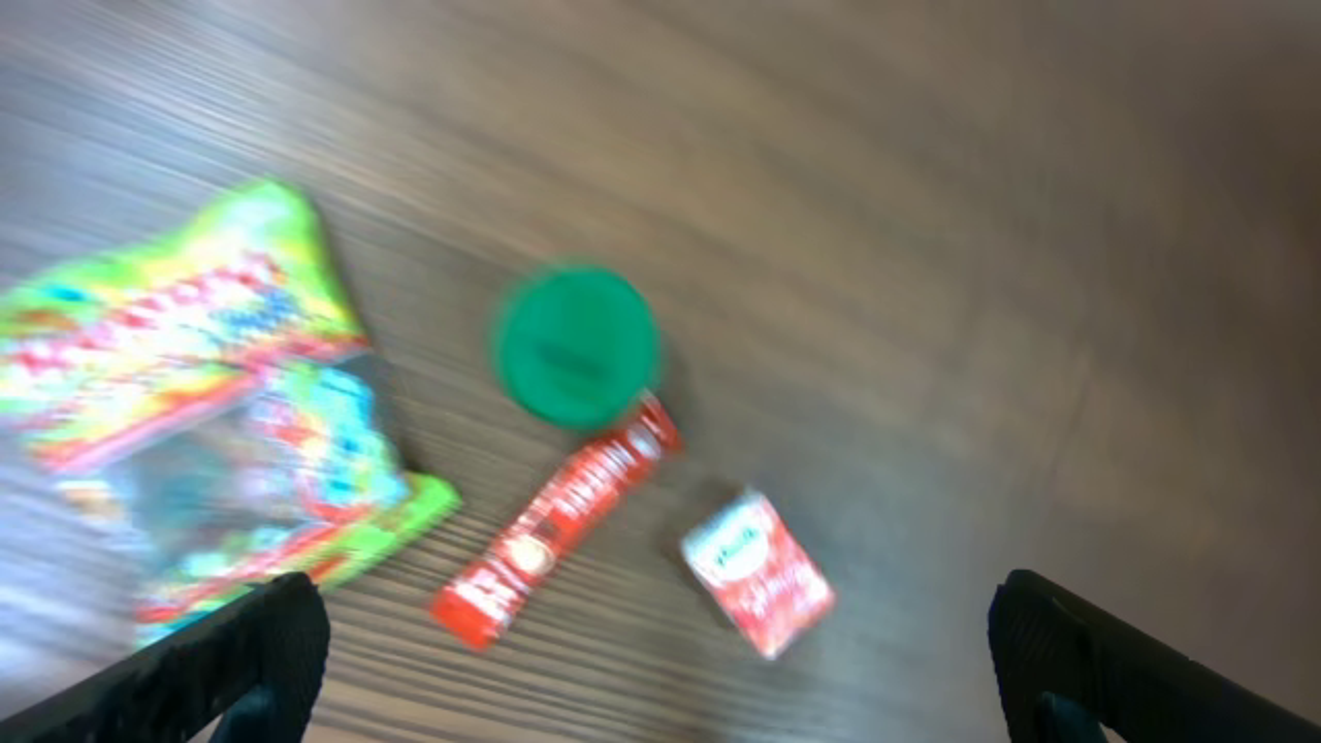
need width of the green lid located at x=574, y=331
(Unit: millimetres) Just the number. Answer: 65
